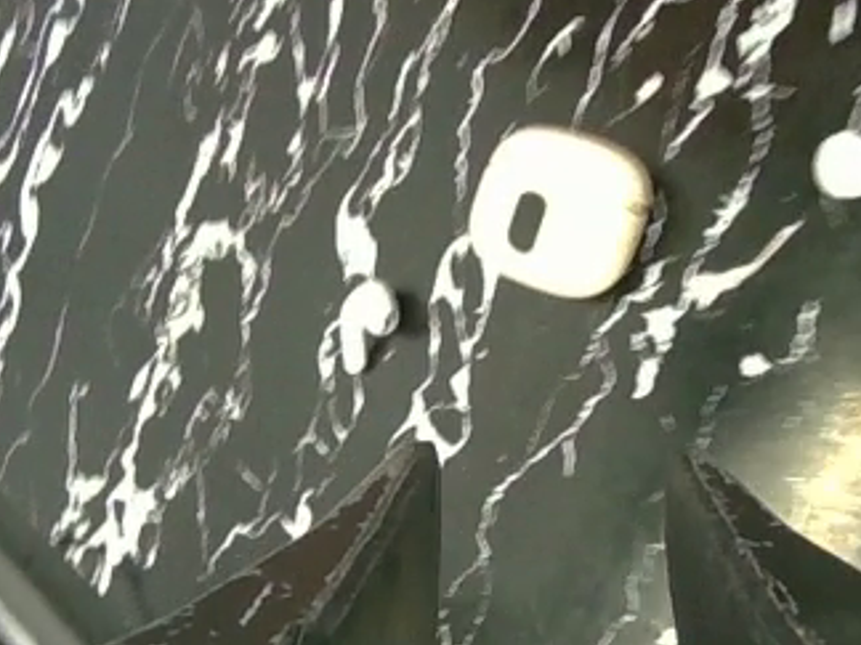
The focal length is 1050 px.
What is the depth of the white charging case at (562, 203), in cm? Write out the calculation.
True size ≈ 4.6 cm
Opposite edges: (534, 289), (585, 135)
Apparent size = sqrt((585 - 534)^2 + (289 - 135)^2) = 162 px
Depth = focal length * true size / apparent size = 1050 * 4.6 / 162 = 29.8 cm
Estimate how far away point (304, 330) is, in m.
0.38
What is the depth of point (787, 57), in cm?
28.4
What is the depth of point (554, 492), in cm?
30.7
